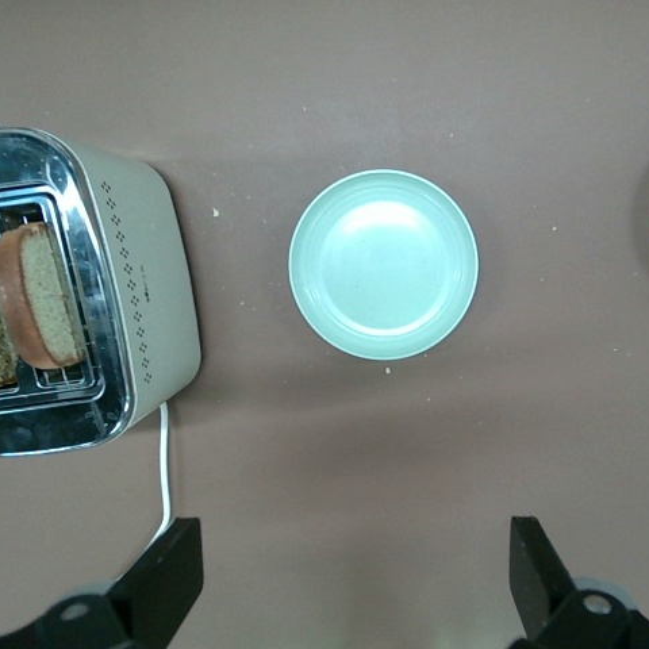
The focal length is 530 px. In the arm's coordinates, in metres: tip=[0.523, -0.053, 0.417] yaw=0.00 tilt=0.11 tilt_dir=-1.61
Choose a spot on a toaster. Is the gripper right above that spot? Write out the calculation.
Toaster: pixel (106, 206)
Going straight down, the gripper lands at: (383, 310)
Gap right in the image ≈ -0.213 m
Gap up in the image ≈ 0.111 m
Image right, in the arm's axes = (cos(yaw), sin(yaw)) = (cos(0.00), sin(0.00)) = (1.000, 0.000)
Image up, in the arm's axes = (-sin(yaw), cos(yaw)) = (0.000, 1.000)
Move = gap right × image right + gap up × image up = -0.213 × (1.000, 0.000) + 0.111 × (0.000, 1.000) = (-0.213, 0.111) m
Goal = tip + move = (0.523, -0.053) + (-0.213, 0.111) = (0.310, 0.058) m
Length of the move = √((-0.213)² + 0.111²) = 0.240 m
Lined up (within 0.02 m)? 0.240 ≥ 0.02, so no
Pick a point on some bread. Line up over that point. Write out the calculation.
Bread: pixel (33, 294)
Going straight down, the gripper lands at: (383, 310)
Gap right in the image ≈ -0.235 m
Gap up in the image ≈ 0.050 m
Image right, in the arm's axes = (cos(yaw), sin(yaw)) = (cos(0.00), sin(0.00)) = (1.000, 0.000)
Image up, in the arm's axes = (-sin(yaw), cos(yaw)) = (0.000, 1.000)
Move = gap right × image right + gap up × image up = -0.235 × (1.000, 0.000) + 0.050 × (0.000, 1.000) = (-0.235, 0.050) m
Goal = tip + move = (0.523, -0.053) + (-0.235, 0.050) = (0.288, -0.003) m
Length of the move = √((-0.235)² + 0.050²) = 0.240 m
Already lined up (within 0.02 m)? 0.240 ≥ 0.02, so no
